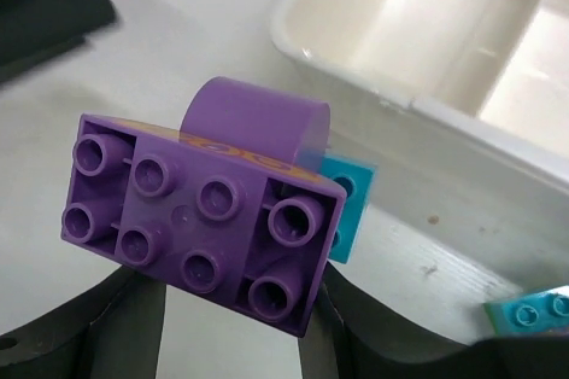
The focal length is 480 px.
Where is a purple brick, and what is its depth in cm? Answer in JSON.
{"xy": [229, 223], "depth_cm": 9.8}
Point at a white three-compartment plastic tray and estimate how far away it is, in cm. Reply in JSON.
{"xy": [457, 27], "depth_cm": 27.8}
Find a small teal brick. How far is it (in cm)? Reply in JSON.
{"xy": [553, 308], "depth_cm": 20.7}
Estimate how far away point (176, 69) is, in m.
0.32
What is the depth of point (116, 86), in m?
0.32
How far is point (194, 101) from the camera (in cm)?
12.6
